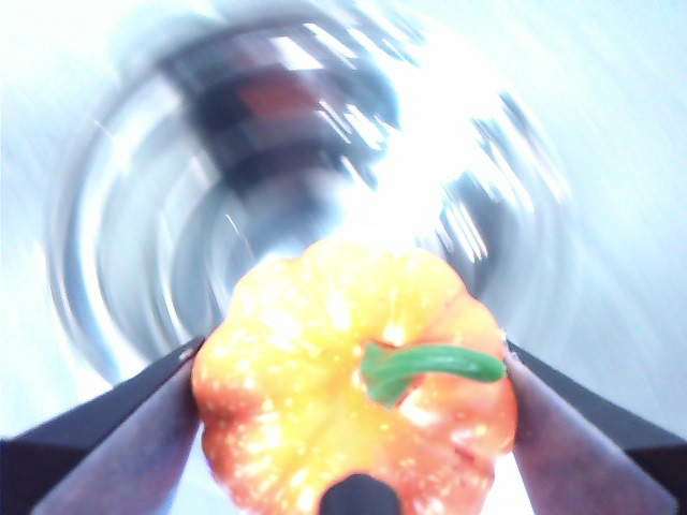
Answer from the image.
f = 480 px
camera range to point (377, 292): 11.4 centimetres
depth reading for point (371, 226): 34.3 centimetres
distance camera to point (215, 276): 33.4 centimetres
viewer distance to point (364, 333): 10.8 centimetres
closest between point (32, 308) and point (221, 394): Point (221, 394)
